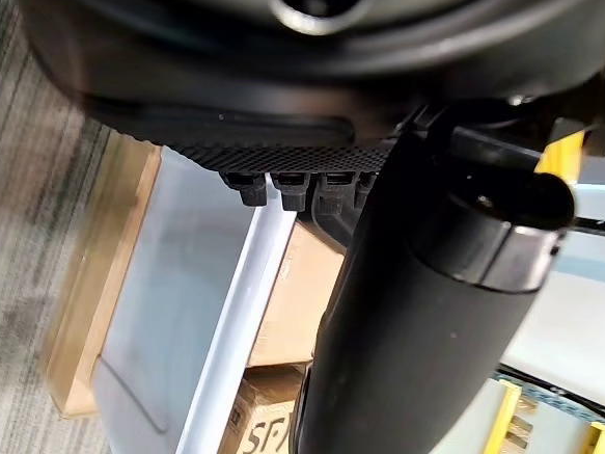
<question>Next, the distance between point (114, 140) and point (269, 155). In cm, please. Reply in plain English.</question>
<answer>56.6 centimetres</answer>
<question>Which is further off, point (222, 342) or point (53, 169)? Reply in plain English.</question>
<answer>Point (53, 169) is more distant.</answer>
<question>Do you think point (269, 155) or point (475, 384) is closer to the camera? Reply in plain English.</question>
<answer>That's point (475, 384).</answer>
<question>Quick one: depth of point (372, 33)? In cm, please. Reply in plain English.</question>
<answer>Roughly 4.4 centimetres.</answer>
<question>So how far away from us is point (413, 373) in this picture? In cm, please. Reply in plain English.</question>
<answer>Close to 6.4 centimetres.</answer>
